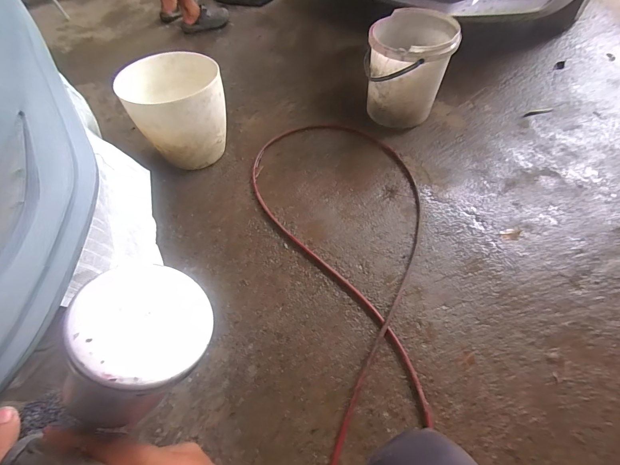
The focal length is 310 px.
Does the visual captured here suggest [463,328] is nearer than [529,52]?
Yes

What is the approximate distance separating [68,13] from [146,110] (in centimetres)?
170.1

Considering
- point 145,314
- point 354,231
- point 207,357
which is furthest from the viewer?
point 354,231

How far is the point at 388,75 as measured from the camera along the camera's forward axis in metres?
1.068

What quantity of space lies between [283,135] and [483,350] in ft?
3.238

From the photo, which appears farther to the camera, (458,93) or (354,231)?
(458,93)

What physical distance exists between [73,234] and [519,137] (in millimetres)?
1379

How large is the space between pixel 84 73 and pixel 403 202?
1.572 metres

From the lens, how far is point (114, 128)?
127.9 centimetres

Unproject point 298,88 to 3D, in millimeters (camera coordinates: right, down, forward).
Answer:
(-51, -639, 1372)

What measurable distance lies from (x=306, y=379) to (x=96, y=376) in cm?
65.9

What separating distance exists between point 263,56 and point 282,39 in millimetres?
146

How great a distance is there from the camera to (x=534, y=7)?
1.291m

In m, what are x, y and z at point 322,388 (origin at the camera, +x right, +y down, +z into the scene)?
(0.031, 0.368, 0.729)

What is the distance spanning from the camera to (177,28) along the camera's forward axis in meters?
1.785

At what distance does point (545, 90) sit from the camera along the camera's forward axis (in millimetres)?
1307

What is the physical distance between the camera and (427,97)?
110.7 centimetres

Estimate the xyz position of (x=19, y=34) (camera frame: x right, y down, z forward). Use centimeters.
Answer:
(-40.9, -27.9, 43.4)

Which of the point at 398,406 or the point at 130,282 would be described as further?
the point at 398,406

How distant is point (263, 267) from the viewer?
910 millimetres

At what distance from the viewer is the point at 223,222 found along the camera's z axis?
101.8 cm

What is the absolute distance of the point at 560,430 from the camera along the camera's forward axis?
2.159 feet

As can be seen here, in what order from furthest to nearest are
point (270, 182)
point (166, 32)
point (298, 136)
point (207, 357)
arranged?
1. point (166, 32)
2. point (298, 136)
3. point (270, 182)
4. point (207, 357)
